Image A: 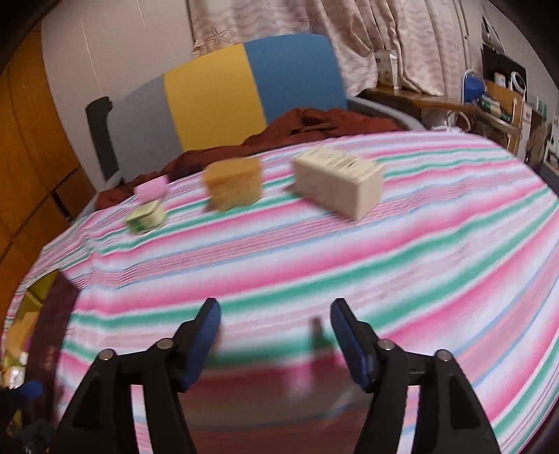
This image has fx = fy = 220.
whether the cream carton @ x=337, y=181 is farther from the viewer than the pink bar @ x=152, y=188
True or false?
False.

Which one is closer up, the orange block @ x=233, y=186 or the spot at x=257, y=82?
The orange block @ x=233, y=186.

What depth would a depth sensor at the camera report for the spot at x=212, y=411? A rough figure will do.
Roughly 11 cm.

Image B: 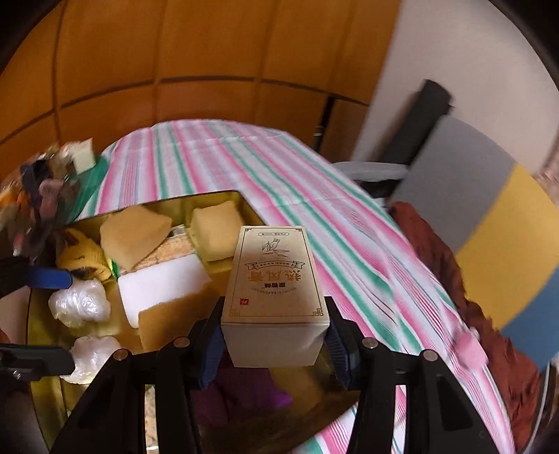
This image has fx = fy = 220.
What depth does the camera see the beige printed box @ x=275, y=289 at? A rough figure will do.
Roughly 11 cm.

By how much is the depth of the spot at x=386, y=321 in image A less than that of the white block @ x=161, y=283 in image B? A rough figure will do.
6 cm.

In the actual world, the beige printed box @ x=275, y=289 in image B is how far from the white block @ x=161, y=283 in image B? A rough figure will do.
Roughly 14 cm.

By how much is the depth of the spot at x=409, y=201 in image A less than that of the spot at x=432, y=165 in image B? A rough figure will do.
43 cm.

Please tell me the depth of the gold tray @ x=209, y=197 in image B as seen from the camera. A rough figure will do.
Roughly 27 cm.

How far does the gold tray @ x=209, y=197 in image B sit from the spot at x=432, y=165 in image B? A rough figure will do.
Roughly 85 cm.

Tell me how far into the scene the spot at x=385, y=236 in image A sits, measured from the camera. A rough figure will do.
Roughly 19 cm.

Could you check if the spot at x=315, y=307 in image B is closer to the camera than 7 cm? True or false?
False.

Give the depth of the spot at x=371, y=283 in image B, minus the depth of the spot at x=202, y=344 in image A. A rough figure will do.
18 cm.

